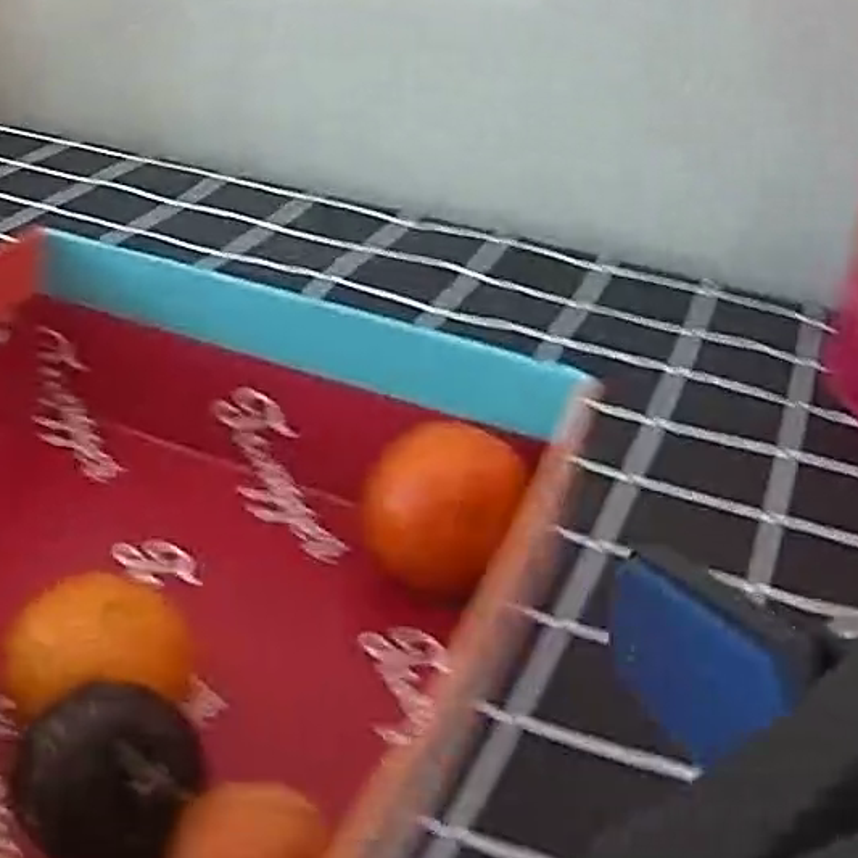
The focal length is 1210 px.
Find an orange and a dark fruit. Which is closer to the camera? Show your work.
Orange: pixel (445, 488), depth ~ 27.2 cm
Dark fruit: pixel (105, 771), depth ~ 19.1 cm
Compare the depths: 19.1 < 27.2
Closer: dark fruit
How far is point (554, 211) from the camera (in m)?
0.527
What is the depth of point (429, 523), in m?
0.272
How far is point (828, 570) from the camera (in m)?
0.298
